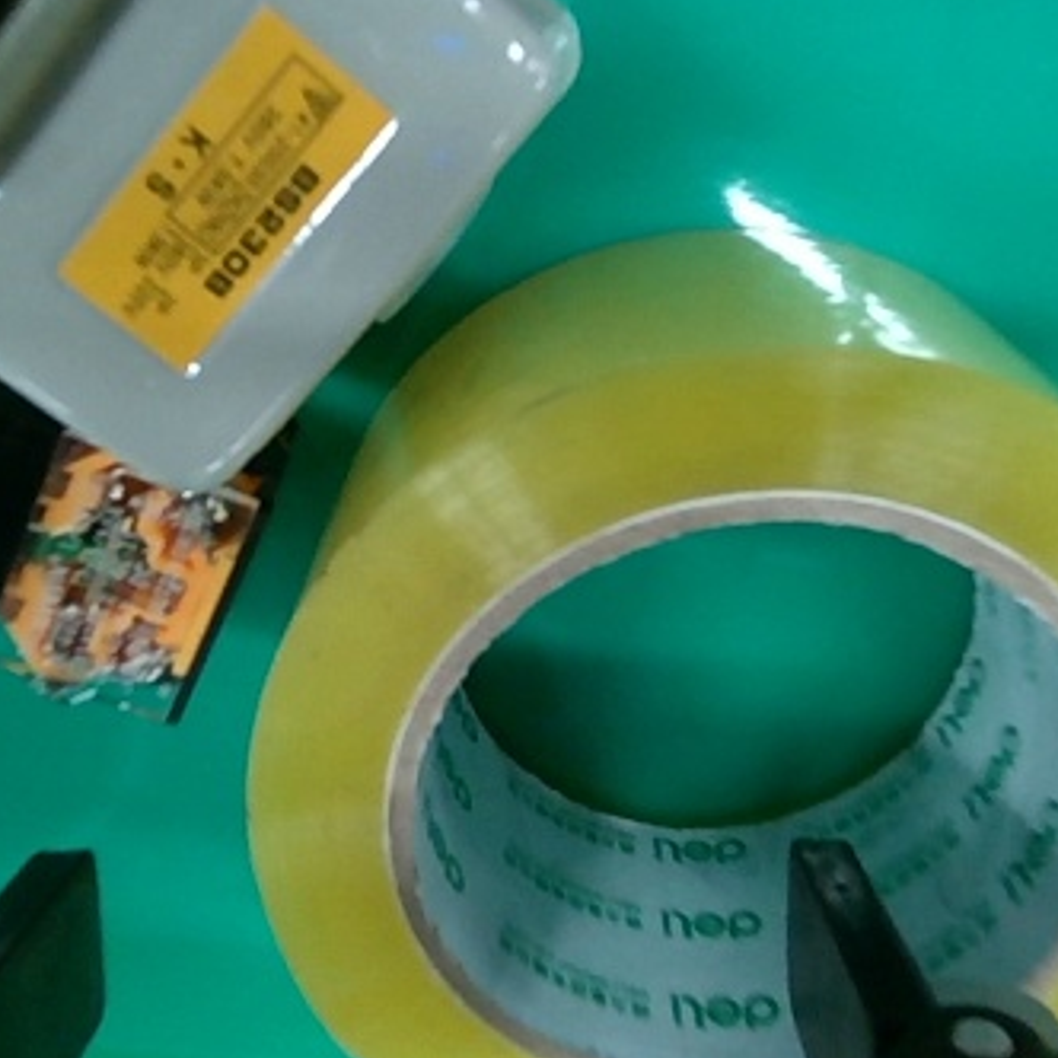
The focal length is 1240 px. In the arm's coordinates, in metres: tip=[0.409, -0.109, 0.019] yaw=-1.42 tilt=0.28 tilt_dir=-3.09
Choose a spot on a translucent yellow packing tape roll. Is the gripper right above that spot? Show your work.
Translucent yellow packing tape roll: at (556, 970)
Spot straight below the gripper: (448, 876)
Error right in the picture: about 0.014 m
Error up in the picture: about -0.007 m
Picture right, in the arm's axes = (cos(yaw), sin(yaw)) = (cos(-1.42), sin(-1.42)) = (0.150, -0.989)
Picture up, in the arm's axes = (-sin(yaw), cos(yaw)) = (0.989, 0.150)
Move = error right * picture right + error up * picture up = 0.014 * (0.150, -0.989) + (-0.007) * (0.989, 0.150) = (-0.005, -0.015) m
Goal = tip + move = (0.409, -0.109) + (-0.005, -0.015) = (0.404, -0.124) m
Distance to move = sqrt((-0.005)^2 + (-0.015)^2) = 0.016 m
Lined up (within 0.02 m)? 0.016 < 0.02, so yes
